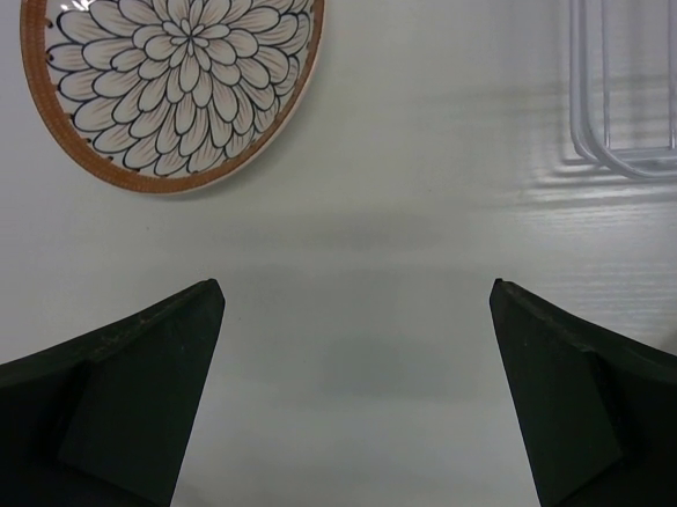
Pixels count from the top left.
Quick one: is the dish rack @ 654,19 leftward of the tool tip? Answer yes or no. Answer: no
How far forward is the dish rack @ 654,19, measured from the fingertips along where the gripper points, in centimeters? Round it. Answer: about 15 cm
